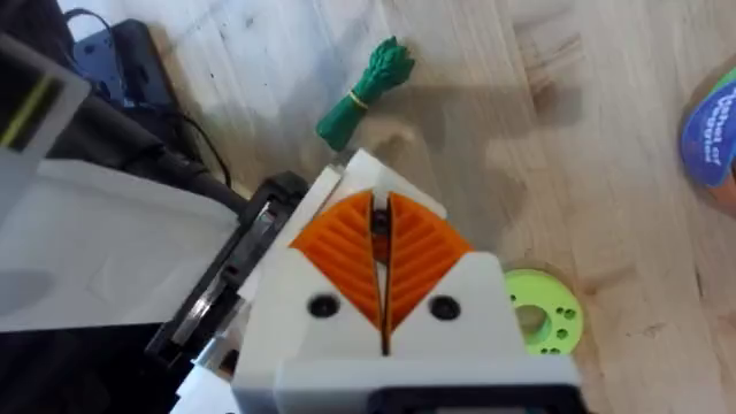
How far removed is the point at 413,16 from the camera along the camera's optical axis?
340 millimetres

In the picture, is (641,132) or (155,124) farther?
(155,124)

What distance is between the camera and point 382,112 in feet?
1.179

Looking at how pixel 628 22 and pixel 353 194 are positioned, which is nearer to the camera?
pixel 353 194

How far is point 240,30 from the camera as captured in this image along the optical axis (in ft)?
1.180

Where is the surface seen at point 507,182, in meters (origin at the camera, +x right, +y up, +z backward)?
(0.115, 0.016, -0.359)

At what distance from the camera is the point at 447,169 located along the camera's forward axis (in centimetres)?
36.3

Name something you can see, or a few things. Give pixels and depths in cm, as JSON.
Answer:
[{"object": "holder", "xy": [245, 250], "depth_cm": 18.5}, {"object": "vegetable", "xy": [367, 85], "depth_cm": 33.4}]

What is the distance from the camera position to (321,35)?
13.86 inches

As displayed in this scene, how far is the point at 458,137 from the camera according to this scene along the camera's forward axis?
1.168 ft

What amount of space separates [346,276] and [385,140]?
221mm

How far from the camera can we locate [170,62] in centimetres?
37.3

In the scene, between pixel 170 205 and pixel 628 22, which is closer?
pixel 170 205

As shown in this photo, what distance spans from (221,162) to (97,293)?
0.815 ft

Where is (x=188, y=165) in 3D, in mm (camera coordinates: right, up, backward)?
(-90, 18, -204)

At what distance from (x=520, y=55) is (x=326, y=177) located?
223 mm

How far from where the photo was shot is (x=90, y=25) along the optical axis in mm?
375

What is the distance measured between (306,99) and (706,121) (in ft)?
0.990
